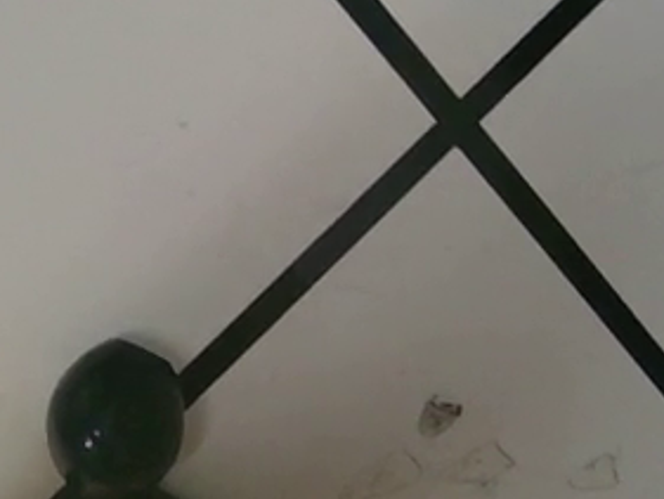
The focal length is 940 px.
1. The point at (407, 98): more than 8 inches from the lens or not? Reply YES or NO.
NO
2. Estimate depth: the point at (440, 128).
4.5 inches
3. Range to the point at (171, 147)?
4.1 inches
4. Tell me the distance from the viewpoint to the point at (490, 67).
4.6 inches
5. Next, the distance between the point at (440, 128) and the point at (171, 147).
1.3 inches
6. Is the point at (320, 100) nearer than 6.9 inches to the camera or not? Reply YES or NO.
YES
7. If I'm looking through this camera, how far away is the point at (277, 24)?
4.2 inches
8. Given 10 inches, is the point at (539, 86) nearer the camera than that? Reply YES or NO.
YES
